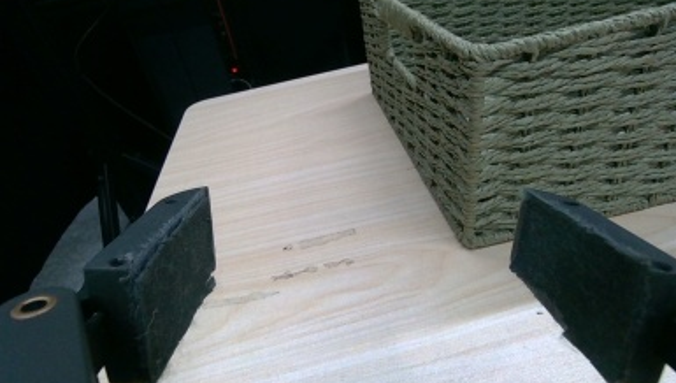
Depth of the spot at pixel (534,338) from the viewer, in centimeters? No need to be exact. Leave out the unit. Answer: 19
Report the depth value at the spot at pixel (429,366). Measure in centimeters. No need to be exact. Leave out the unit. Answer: 18
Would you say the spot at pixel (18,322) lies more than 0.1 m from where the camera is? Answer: no
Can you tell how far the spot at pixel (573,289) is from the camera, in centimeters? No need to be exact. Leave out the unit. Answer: 8
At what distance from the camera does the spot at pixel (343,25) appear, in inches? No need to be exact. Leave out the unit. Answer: 41
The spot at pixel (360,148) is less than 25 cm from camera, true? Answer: no
